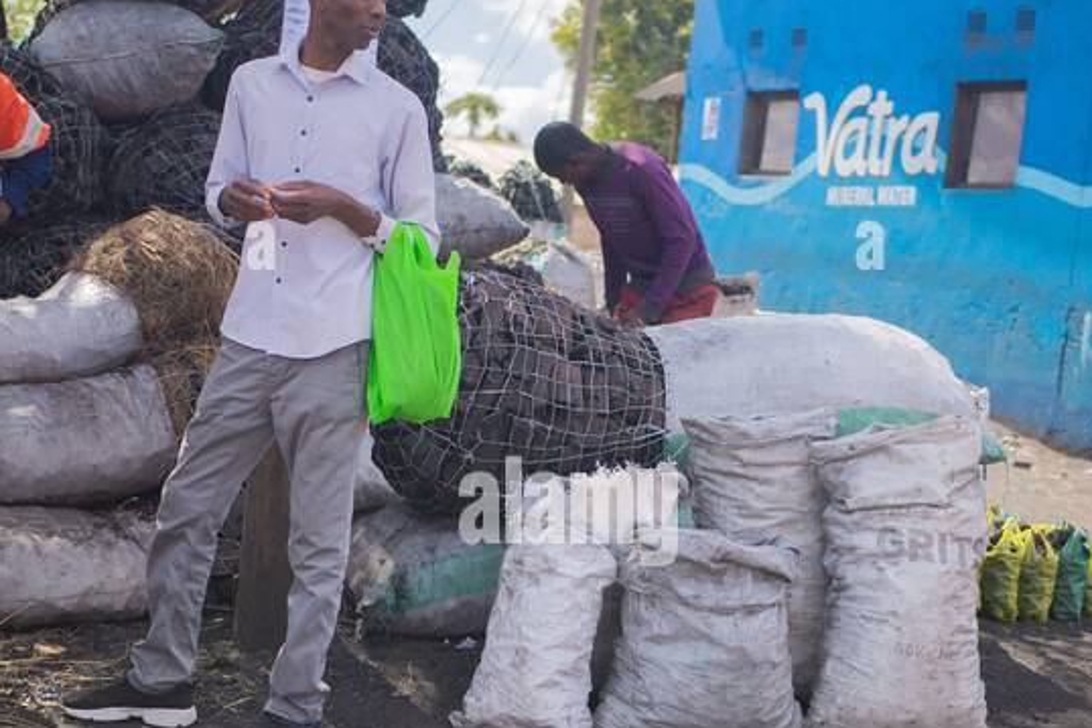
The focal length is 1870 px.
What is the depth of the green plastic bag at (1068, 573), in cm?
724.2
